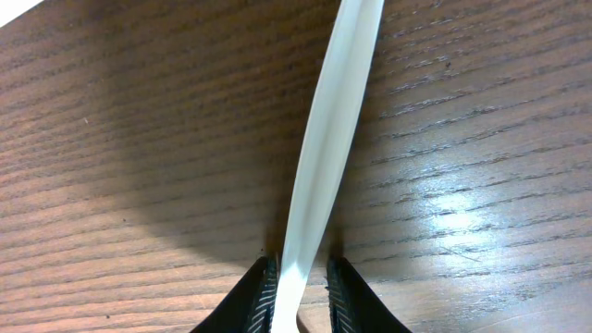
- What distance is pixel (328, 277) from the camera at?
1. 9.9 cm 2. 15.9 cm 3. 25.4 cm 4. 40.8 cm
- 1
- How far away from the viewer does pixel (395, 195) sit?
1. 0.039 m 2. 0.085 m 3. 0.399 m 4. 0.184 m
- 2
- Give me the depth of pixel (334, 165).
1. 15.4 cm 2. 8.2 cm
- 2
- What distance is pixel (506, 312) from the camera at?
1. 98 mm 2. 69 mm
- 1
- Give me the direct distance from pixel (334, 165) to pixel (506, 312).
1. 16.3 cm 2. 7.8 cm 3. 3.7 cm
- 2
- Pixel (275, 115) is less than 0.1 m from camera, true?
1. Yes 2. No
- 1
